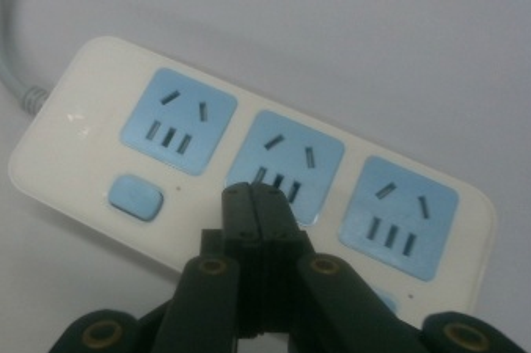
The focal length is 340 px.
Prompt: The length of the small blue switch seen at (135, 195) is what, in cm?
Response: It's 1.8 centimeters long.

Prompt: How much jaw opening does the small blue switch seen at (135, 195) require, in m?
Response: 0.012 meters

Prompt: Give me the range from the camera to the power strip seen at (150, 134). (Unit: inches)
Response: 4.8 inches.

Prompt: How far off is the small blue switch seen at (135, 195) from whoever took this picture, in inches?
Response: The camera is 4.6 inches from the small blue switch seen at (135, 195).

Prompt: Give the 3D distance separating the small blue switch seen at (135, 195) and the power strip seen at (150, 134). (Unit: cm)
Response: Estimated: 2.3 centimeters.

